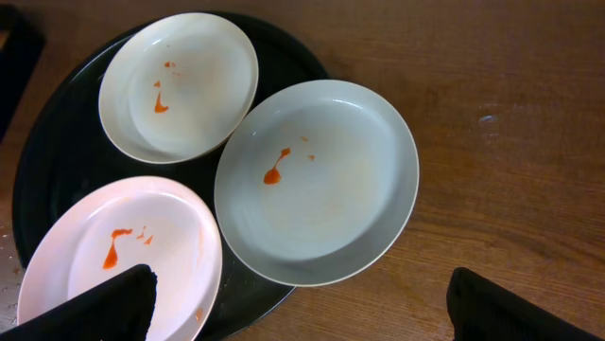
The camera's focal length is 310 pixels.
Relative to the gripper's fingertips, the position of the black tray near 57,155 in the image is higher.
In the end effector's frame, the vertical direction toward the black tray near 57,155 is down.
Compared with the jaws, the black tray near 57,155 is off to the left.
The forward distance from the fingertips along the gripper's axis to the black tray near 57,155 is 25.8 centimetres.
